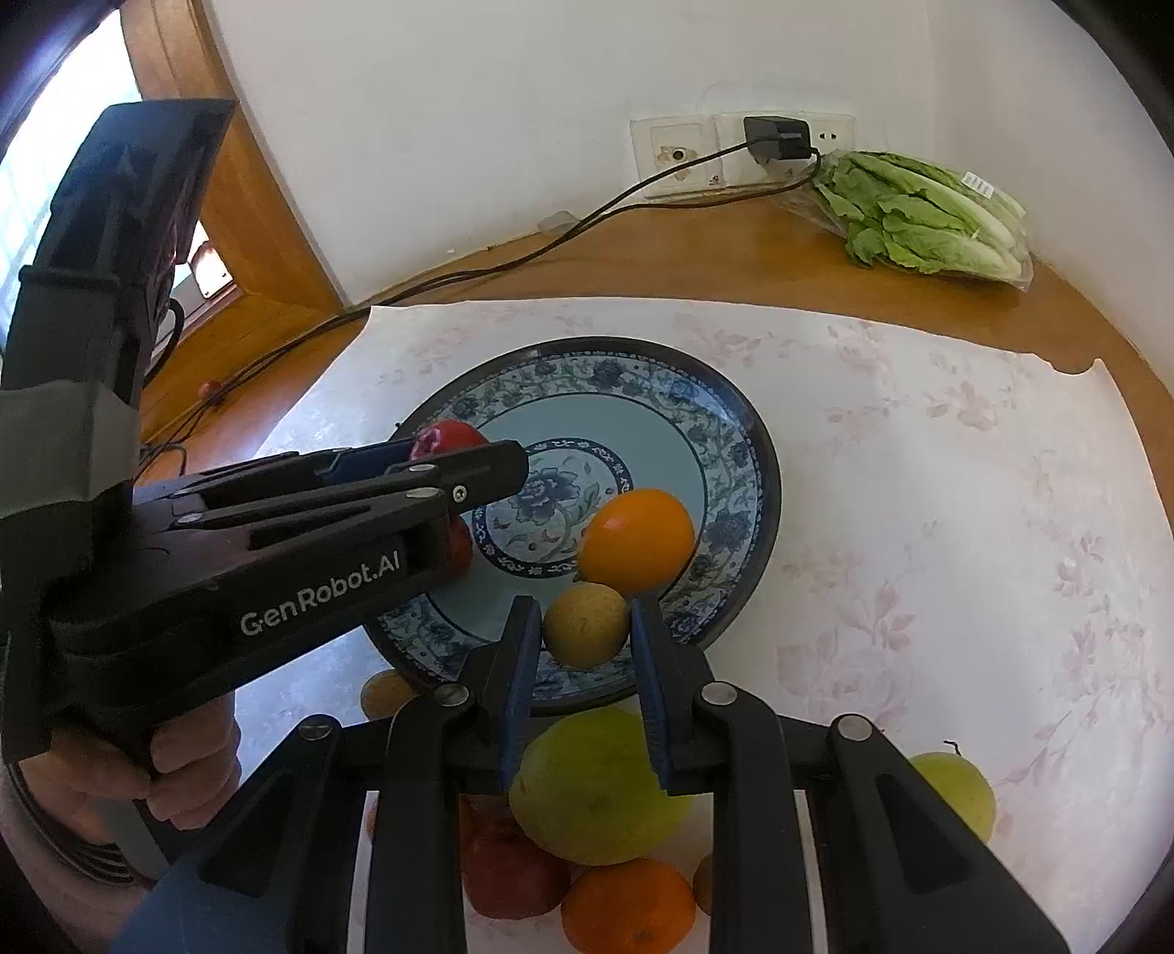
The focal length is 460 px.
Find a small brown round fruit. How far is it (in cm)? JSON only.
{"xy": [585, 627], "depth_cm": 11.0}
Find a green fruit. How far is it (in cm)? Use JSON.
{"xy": [588, 800], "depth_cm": 8.6}
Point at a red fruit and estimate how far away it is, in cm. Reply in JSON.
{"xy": [446, 435], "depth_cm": 15.2}
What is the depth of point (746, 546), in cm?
14.3
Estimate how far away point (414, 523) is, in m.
0.083
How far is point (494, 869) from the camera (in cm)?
8.7
